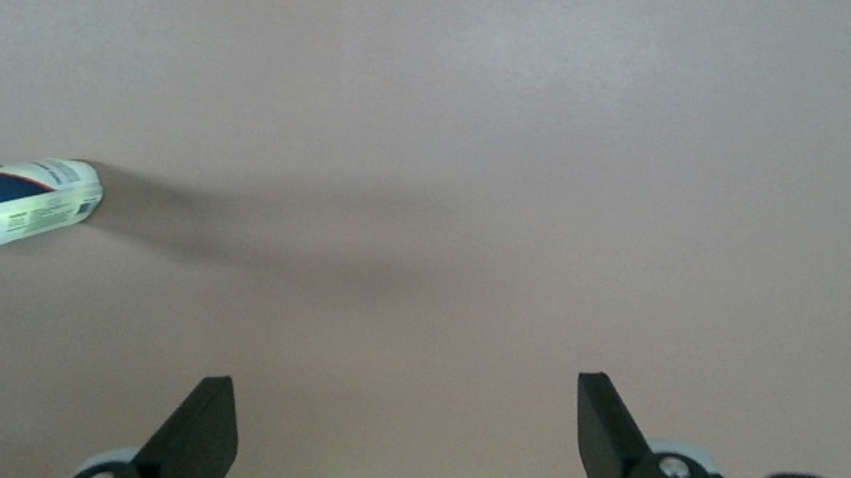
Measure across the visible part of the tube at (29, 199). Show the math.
True size ≈ 7.2 cm
Opposite edges: (25, 162), (34, 235)
Size in pixels = sqrt((34 - 25)^2 + (235 - 162)^2) = 74 px
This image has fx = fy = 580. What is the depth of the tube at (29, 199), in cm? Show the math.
Depth = focal length * true size / size in pixels = 580 * 7.2 / 74 = 56.4 cm
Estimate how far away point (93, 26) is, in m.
0.62
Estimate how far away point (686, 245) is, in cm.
63.2
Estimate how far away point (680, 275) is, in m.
0.64
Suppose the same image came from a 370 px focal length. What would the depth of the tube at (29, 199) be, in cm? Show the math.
Depth = focal length * true size / size in pixels = 370 * 7.2 / 74 = 36.0 cm
